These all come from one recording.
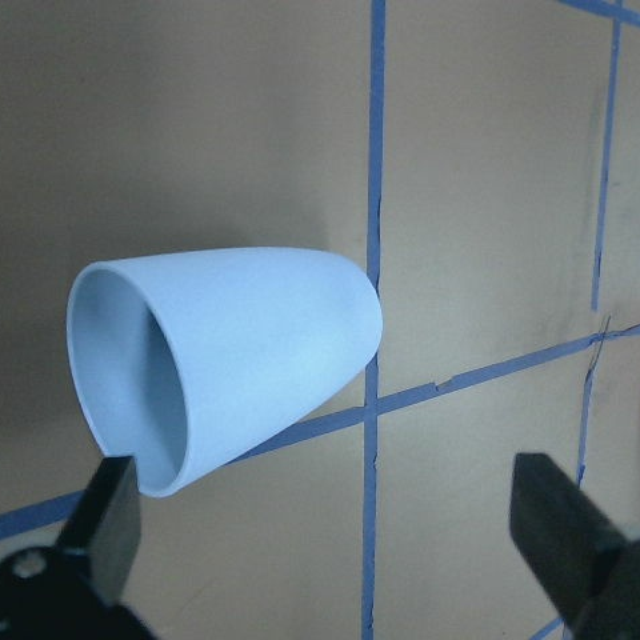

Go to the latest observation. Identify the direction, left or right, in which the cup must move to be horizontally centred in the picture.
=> right
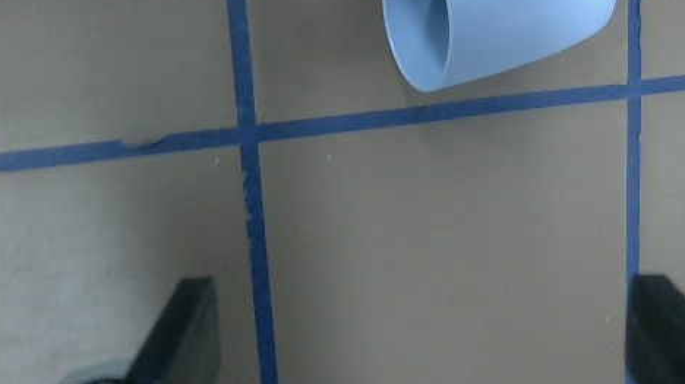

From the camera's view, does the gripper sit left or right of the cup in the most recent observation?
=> left
